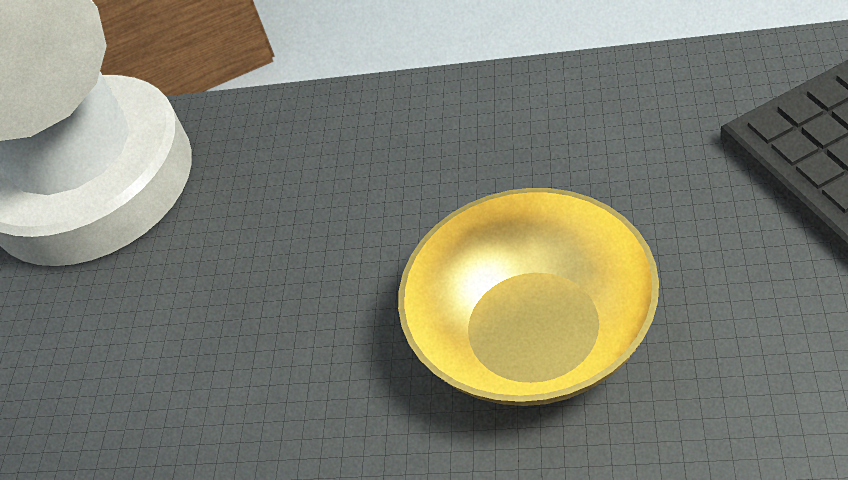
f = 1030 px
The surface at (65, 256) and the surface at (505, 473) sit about 0.281 m from each other.
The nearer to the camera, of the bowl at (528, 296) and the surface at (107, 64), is the bowl at (528, 296).
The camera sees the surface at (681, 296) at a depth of 0.502 m.
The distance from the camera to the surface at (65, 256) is 0.579 m.
